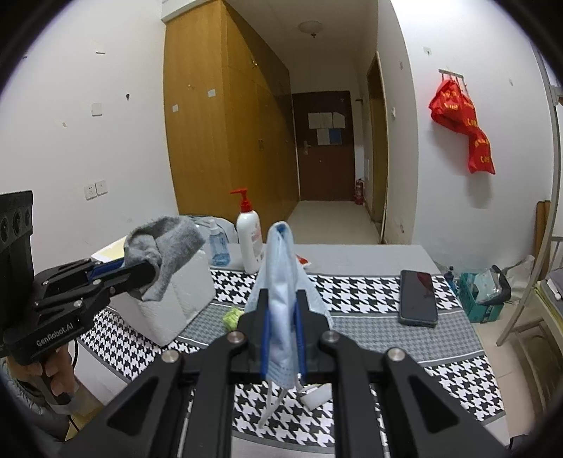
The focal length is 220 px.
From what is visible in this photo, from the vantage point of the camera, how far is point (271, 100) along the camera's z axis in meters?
2.284

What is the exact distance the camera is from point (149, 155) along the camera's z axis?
4.413ft

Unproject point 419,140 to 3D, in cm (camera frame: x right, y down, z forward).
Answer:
(82.4, -59.7, 100.1)

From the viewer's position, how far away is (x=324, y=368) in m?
0.068

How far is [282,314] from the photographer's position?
0.332 feet

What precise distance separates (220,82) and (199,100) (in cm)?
22.0

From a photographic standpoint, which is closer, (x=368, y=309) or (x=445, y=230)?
(x=368, y=309)

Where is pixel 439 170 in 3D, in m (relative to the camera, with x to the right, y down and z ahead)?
(0.983, -0.433, 1.029)

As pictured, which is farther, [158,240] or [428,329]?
[428,329]

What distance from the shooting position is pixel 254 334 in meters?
0.083

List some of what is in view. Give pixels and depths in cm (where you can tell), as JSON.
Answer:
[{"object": "green-yellow packet", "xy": [232, 317]}, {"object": "white pump bottle", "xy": [250, 243], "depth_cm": 48.8}, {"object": "light blue face mask", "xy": [282, 268], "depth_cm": 10.7}, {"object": "black phone", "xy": [418, 298], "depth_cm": 34.6}, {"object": "small blue bottle", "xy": [218, 247], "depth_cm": 55.7}]

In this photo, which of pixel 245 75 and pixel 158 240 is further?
pixel 245 75

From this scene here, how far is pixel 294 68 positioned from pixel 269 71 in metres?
1.425

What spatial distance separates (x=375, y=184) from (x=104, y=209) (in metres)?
2.892

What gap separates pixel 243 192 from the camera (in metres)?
0.467

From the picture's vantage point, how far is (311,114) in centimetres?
338.0

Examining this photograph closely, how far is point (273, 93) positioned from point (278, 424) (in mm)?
3014

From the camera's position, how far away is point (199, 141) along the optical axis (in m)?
1.459
